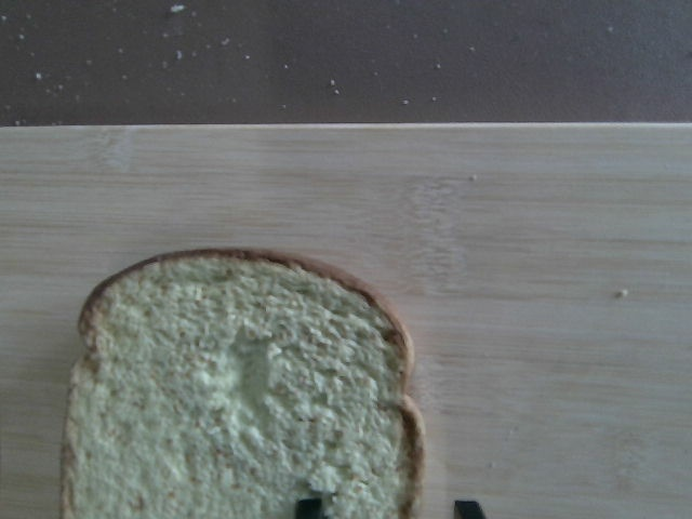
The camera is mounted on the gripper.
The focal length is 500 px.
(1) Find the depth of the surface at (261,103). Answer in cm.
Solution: 18.5 centimetres.
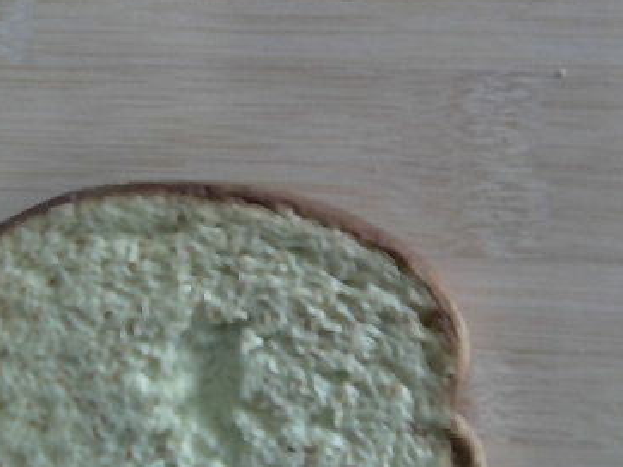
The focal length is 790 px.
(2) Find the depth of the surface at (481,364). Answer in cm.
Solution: 16.4 centimetres.
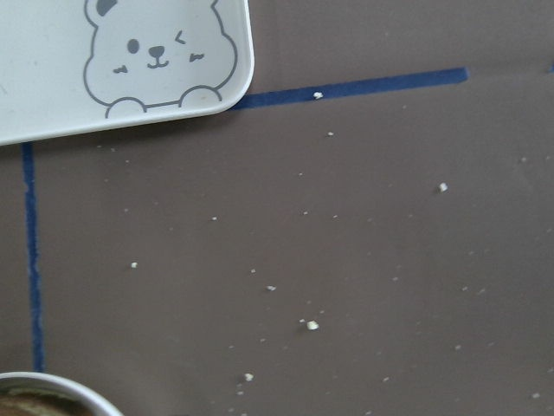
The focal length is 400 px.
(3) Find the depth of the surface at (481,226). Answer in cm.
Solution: 28.2 centimetres.
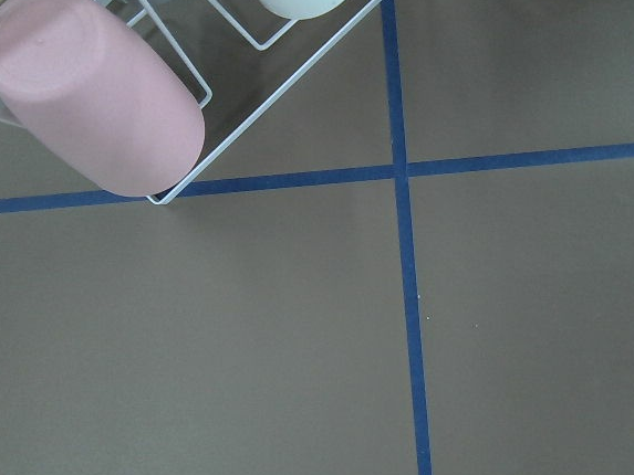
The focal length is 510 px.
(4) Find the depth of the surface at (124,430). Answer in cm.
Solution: 38.7 centimetres.
